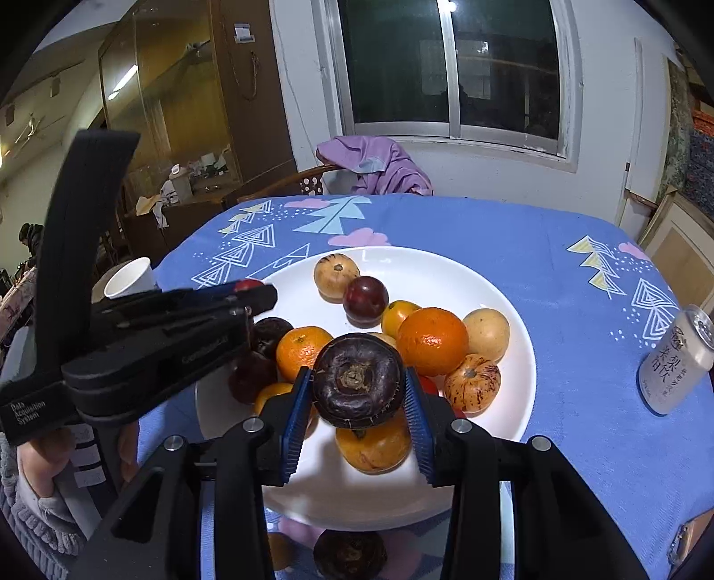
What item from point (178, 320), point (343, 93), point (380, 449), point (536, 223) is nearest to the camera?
point (178, 320)

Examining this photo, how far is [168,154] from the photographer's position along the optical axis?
4.179 feet

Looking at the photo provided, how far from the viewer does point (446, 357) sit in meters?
0.156

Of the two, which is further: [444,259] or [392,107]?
[392,107]

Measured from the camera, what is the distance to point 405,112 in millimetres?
1089

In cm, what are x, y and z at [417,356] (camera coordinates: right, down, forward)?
(3.6, 3.2, 16.2)

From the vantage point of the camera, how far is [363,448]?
0.131m

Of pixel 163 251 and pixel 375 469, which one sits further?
pixel 163 251

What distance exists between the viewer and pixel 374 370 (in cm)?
10.8

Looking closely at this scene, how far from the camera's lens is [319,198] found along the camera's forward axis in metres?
0.499

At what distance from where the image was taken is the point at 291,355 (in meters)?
0.180

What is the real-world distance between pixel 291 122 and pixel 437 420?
4.817 feet

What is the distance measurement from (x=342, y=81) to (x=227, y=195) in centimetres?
81.4

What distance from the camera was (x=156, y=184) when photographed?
1.345 metres

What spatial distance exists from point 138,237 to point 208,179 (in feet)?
2.008

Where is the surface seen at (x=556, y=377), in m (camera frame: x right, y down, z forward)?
(0.165, 0.061, 0.181)

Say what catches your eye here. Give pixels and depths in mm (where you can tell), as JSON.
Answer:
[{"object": "plate", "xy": [513, 321], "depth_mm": 189}, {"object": "dark purple mangosteen", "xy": [357, 379], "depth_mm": 107}, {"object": "drink can", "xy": [678, 362]}]

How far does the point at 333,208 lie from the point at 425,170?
0.883 meters
